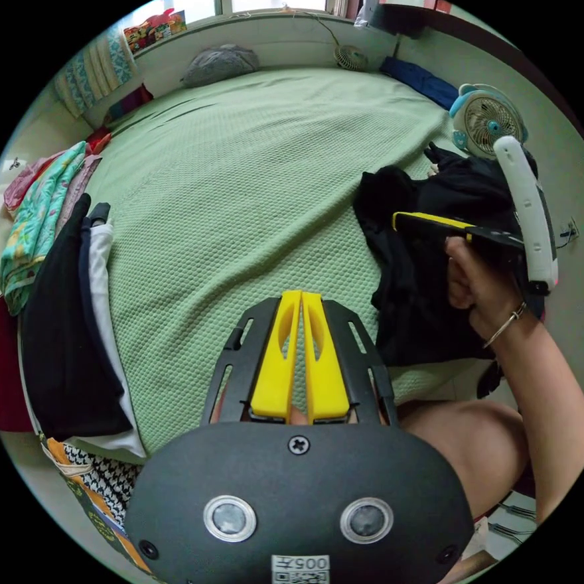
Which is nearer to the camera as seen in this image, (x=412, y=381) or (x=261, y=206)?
(x=412, y=381)

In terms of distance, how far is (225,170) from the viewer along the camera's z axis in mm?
274

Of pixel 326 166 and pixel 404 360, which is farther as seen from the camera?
pixel 326 166

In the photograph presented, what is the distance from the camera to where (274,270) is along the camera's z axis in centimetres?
22.9

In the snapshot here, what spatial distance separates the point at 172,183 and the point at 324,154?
28.2 centimetres

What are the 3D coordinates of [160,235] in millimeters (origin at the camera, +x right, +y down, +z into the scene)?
(-202, -88, 239)

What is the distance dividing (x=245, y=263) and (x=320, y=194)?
151 millimetres

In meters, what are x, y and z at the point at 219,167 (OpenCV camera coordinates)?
(-0.130, -0.220, 0.276)

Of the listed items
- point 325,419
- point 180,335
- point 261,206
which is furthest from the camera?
point 261,206

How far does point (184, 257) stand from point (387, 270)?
26.9cm

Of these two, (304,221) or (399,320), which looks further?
(304,221)

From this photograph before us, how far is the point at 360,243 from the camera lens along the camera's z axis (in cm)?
23.6

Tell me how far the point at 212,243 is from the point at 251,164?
0.164 m

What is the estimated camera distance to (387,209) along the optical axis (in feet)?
0.768

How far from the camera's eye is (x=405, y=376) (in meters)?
0.191

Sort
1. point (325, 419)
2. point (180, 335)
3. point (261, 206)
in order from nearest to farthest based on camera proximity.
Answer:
point (325, 419) → point (180, 335) → point (261, 206)

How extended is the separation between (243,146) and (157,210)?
197mm

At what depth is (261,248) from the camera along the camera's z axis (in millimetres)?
233

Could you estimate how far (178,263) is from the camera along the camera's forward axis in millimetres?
228

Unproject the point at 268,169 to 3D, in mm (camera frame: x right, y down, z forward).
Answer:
(-41, -206, 276)

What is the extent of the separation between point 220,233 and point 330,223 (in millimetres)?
151

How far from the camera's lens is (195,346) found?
0.209 meters

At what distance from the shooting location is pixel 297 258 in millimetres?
232
